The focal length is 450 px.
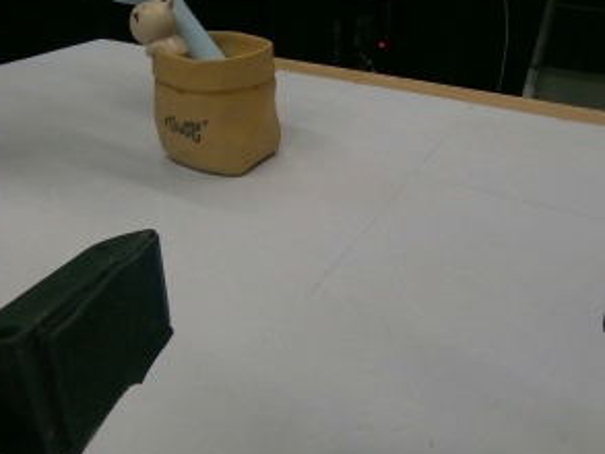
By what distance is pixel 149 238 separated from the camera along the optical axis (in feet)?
0.274

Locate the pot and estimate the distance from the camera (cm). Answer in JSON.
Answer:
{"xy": [219, 102], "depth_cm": 27.8}

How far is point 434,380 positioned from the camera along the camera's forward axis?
0.167 meters

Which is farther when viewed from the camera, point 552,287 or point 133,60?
point 133,60

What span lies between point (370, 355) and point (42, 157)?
0.292 metres

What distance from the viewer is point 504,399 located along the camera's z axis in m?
0.158

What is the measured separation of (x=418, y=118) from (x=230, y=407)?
29.1 centimetres

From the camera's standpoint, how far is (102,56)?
56.6 centimetres

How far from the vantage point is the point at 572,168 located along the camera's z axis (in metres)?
0.292

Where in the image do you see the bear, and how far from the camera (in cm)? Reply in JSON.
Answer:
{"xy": [157, 23], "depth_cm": 27.4}

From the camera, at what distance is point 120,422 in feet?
0.540

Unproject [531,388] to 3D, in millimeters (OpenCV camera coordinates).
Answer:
(86, 61, 160)

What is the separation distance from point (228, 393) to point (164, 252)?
9.9cm

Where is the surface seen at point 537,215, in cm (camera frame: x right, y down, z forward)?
(13.7, -0.7, 24.8)

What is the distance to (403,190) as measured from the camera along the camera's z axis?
28.1 centimetres

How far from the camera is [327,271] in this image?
22.3 centimetres

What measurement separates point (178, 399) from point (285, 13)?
145.9cm

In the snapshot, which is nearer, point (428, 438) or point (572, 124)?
point (428, 438)

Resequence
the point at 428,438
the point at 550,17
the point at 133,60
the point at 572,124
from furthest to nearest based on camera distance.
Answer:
the point at 550,17, the point at 133,60, the point at 572,124, the point at 428,438
